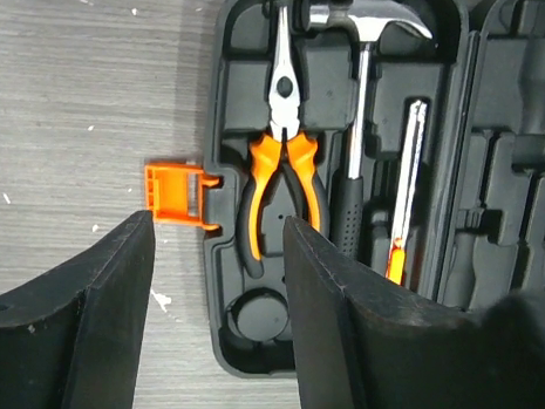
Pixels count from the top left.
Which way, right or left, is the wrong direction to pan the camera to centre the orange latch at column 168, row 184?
Right.
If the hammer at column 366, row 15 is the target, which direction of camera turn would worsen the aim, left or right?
Left.
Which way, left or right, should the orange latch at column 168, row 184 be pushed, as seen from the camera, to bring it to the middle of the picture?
Right.
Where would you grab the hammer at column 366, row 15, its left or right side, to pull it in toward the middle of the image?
Left.
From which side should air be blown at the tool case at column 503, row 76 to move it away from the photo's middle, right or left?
Left.
